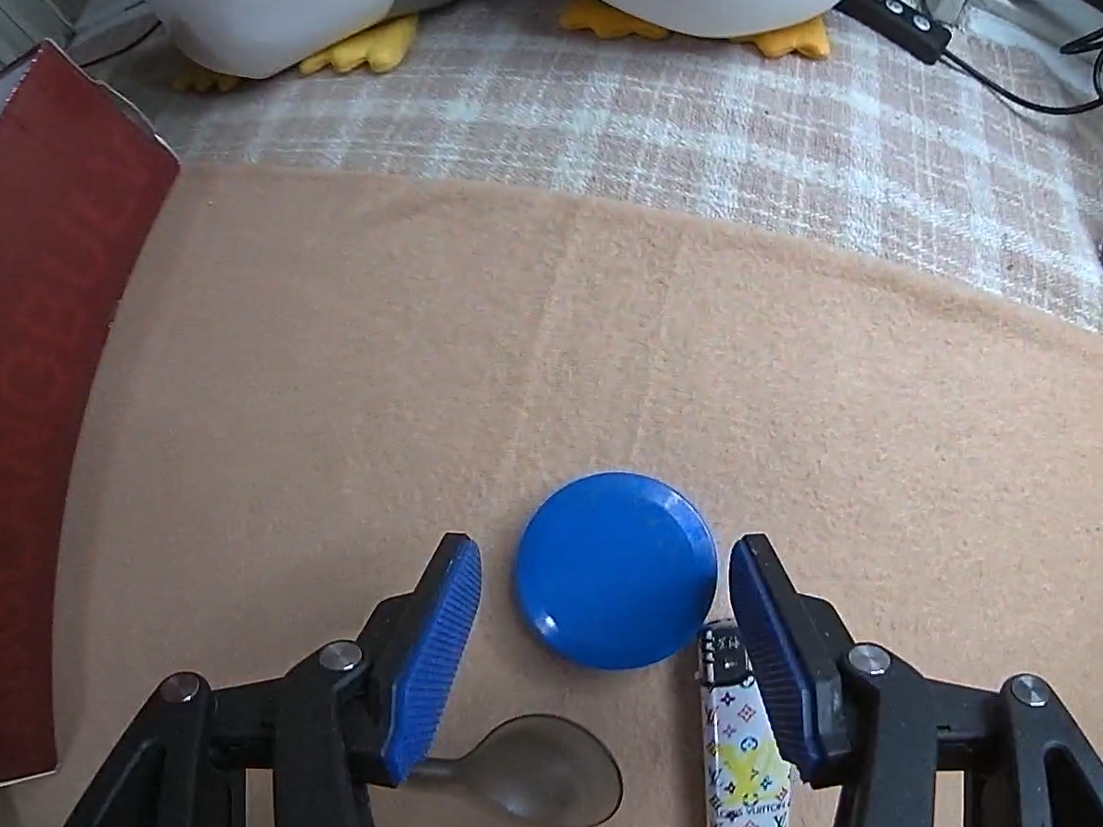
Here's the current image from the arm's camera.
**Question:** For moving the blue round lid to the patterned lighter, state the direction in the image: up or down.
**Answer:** down

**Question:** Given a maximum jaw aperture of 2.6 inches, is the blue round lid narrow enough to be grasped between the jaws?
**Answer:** yes

